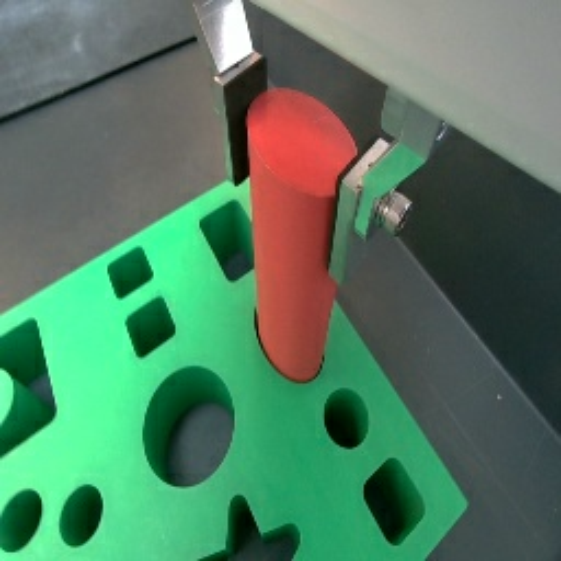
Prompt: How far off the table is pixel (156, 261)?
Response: It's 1.9 in up.

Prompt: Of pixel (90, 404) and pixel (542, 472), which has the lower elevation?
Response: Pixel (542, 472) is lower.

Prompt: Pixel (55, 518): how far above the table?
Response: Its height is 2.0 in.

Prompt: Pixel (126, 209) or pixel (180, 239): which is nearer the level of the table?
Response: It's pixel (126, 209).

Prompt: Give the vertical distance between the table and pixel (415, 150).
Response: Its height is 7.1 in.

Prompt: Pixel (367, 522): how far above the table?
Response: Its height is 1.9 in.

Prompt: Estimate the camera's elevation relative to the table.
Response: It's 9.7 in up.

